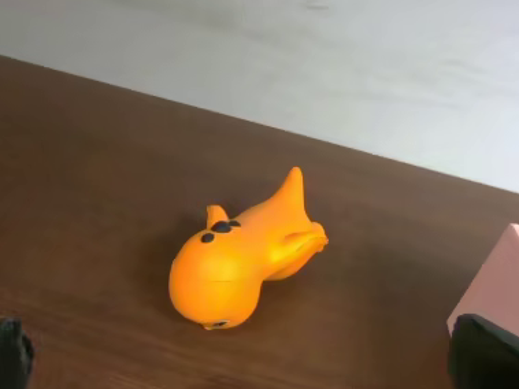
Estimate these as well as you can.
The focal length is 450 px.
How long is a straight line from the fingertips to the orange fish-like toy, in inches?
7.6 inches.
